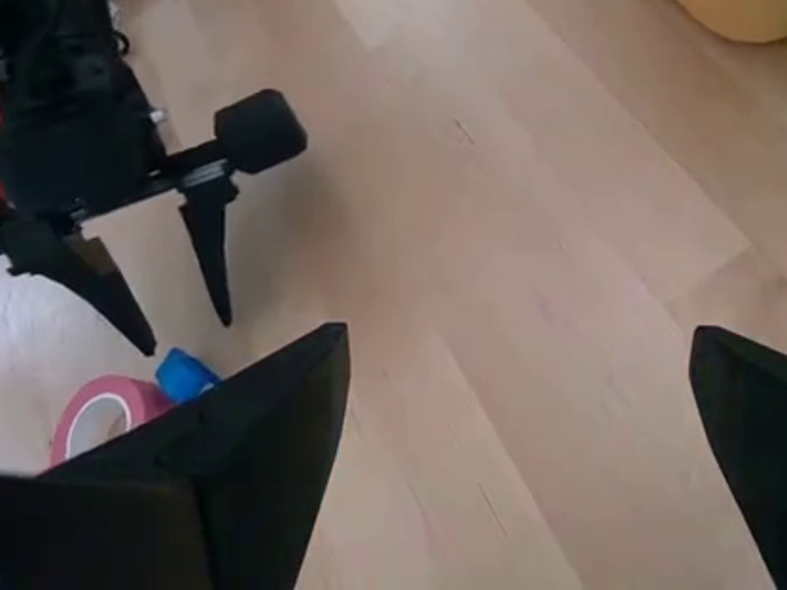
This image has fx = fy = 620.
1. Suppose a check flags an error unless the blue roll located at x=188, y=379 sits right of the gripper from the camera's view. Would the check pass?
no
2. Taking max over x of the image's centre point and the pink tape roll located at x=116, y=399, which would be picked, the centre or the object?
the centre
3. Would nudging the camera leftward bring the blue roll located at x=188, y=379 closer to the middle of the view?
yes
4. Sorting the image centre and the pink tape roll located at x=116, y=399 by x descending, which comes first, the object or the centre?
the centre
